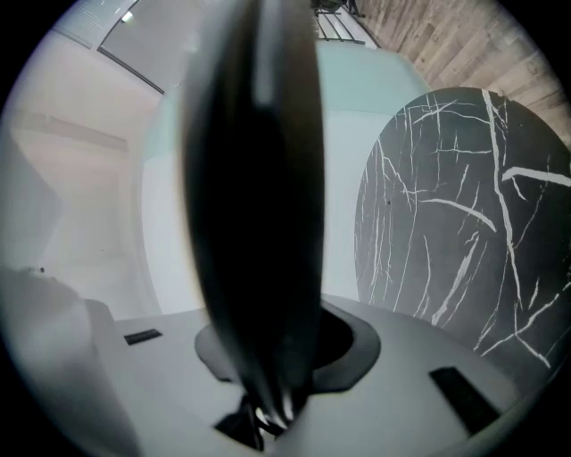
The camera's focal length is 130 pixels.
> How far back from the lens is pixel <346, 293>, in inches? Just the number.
28.2
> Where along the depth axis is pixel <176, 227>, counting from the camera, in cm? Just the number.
84.7
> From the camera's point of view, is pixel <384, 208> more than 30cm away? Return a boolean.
True
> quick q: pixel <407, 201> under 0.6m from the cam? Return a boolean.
True
